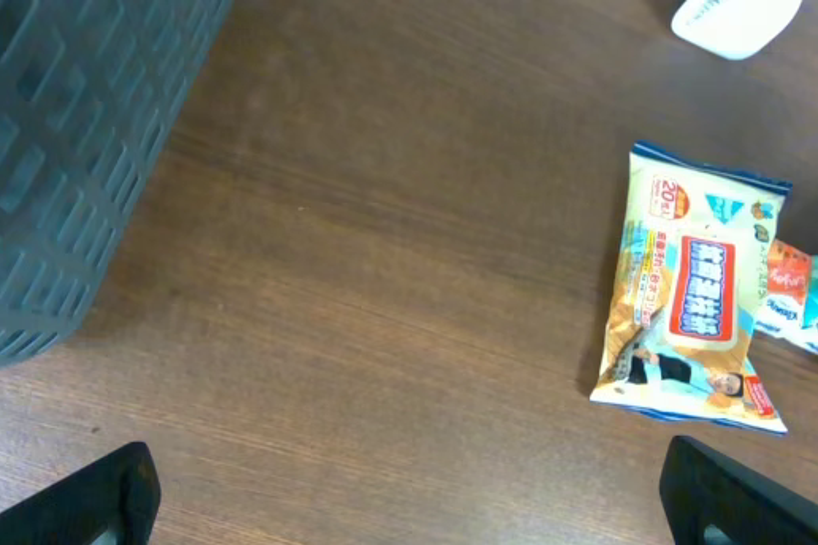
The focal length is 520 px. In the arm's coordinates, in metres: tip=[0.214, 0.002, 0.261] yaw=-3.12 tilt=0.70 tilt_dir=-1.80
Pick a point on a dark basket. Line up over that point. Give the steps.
Dark basket: pixel (48, 80)
Where the gripper would land: (328, 417)
Offset right in the image: about -0.116 m
Offset up in the image: about 0.125 m
Image right, in the arm's axes = (cos(yaw), sin(yaw)) = (cos(-3.12), sin(-3.12)) = (-1.000, -0.022)
Image up, in the arm's axes = (-sin(yaw), cos(yaw)) = (0.022, -1.000)
Move = offset right * image right + offset up * image up = -0.116 * (-1.000, -0.022) + 0.125 * (0.022, -1.000) = (0.119, -0.122) m
New position = tip + move = (0.214, 0.002) + (0.119, -0.122) = (0.333, -0.120) m
Distance to move = sqrt(0.119^2 + (-0.122)^2) = 0.170 m
Lined up before the move (within 0.02 m)? 0.170 >= 0.02, so no
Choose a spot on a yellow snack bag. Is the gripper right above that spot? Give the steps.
Yellow snack bag: pixel (677, 374)
Where the gripper would land: (328, 417)
Offset right in the image: about 0.254 m
Offset up in the image: about 0.032 m
Image right, in the arm's axes = (cos(yaw), sin(yaw)) = (cos(-3.12), sin(-3.12)) = (-1.000, -0.022)
Image up, in the arm's axes = (-sin(yaw), cos(yaw)) = (0.022, -1.000)
Move = offset right * image right + offset up * image up = 0.254 * (-1.000, -0.022) + 0.032 * (0.022, -1.000) = (-0.253, -0.038) m
New position = tip + move = (0.214, 0.002) + (-0.253, -0.038) = (-0.039, -0.036) m
Distance to move = sqrt((-0.253)^2 + (-0.038)^2) = 0.256 m
Lined up (within 0.02 m)? 0.256 >= 0.02, so no
